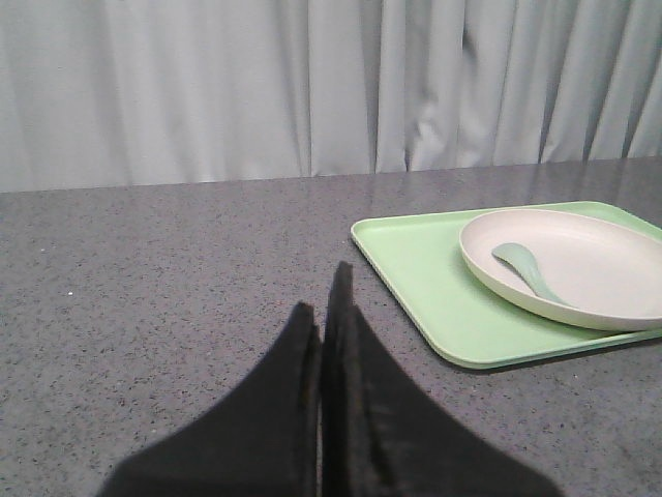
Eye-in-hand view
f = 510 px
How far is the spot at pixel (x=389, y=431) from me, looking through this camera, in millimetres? 69 millimetres.
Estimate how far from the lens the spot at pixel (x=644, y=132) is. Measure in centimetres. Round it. 94 centimetres.
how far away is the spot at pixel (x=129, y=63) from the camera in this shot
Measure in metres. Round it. 0.66 metres.
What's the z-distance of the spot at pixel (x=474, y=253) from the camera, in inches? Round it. 21 inches.
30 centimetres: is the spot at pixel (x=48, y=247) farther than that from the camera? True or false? True.
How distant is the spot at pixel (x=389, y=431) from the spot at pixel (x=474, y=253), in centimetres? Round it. 49 centimetres.
